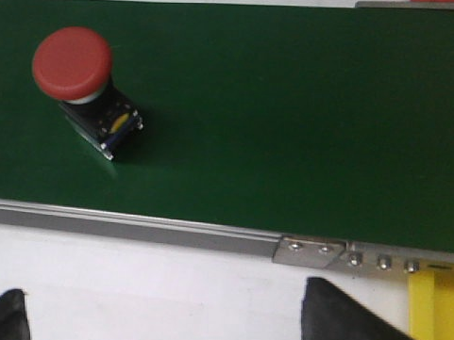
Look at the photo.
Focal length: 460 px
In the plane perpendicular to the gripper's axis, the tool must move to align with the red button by 4.2cm to the left and 5.3cm up.
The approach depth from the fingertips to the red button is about 12.3cm.
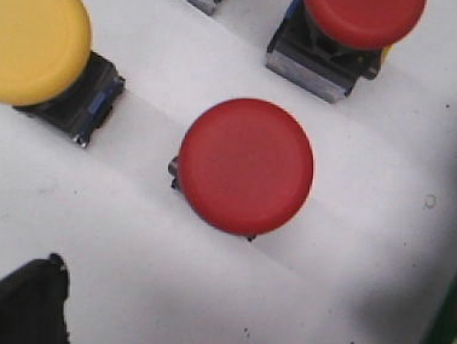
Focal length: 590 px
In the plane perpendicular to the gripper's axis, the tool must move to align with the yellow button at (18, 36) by 6.6cm to the left and 4.7cm up.
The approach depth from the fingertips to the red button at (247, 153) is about 6.1cm.
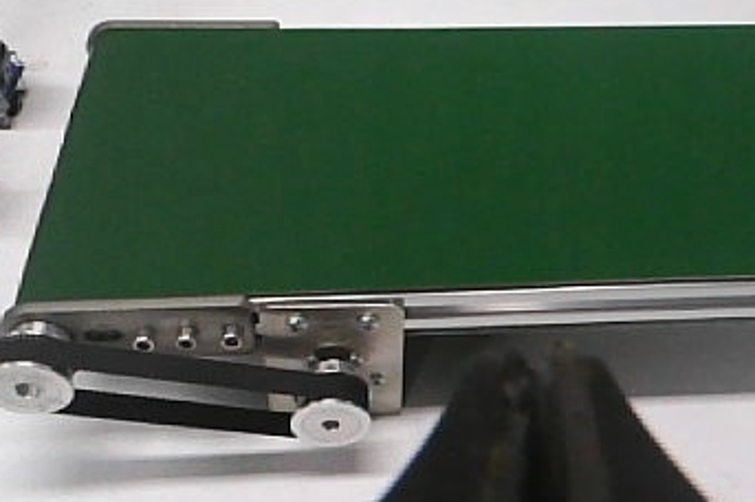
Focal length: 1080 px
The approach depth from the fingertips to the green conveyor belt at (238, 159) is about 30.0cm.
